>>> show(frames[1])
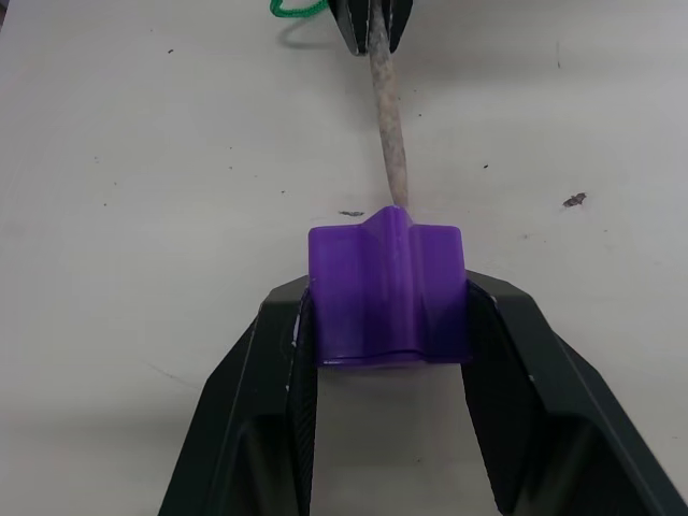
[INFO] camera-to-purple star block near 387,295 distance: 8 centimetres.
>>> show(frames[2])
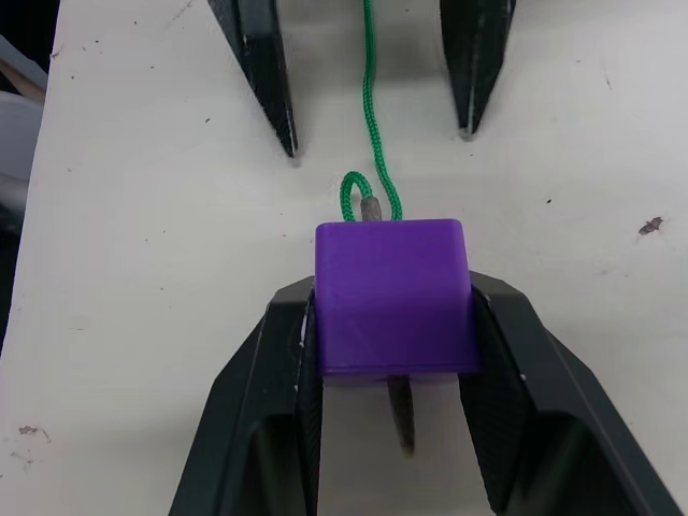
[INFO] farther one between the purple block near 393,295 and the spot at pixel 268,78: The spot at pixel 268,78.
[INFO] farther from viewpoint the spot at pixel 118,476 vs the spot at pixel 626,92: The spot at pixel 626,92.
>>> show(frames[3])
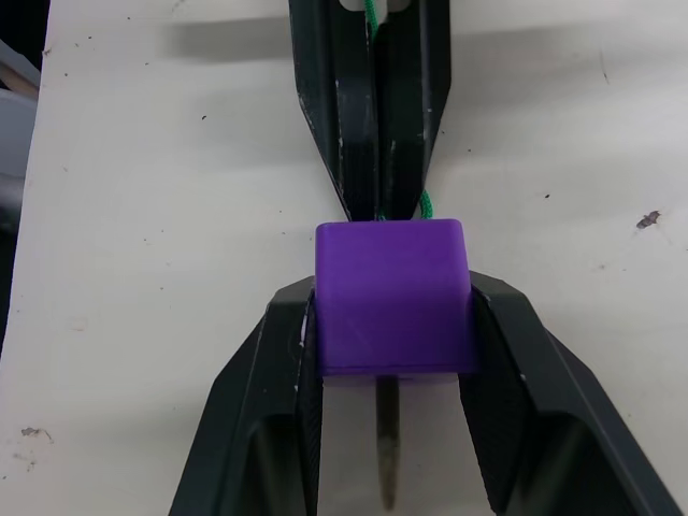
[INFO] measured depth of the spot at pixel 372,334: 8 centimetres.
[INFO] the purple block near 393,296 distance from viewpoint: 8 centimetres.
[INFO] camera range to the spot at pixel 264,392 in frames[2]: 6 centimetres.
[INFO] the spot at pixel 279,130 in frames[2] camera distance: 11 centimetres.
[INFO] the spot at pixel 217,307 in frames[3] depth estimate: 10 centimetres.
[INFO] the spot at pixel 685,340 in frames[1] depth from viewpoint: 10 centimetres.
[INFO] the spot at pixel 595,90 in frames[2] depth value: 12 centimetres.
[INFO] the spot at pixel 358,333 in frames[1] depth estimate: 8 centimetres.
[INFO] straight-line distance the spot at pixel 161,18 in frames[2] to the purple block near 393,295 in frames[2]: 13 centimetres.
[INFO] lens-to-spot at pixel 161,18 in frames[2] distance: 14 centimetres.
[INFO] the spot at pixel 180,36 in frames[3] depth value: 13 centimetres.
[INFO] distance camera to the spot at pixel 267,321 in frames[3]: 7 centimetres.
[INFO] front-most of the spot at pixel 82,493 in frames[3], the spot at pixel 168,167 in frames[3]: The spot at pixel 82,493 in frames[3].
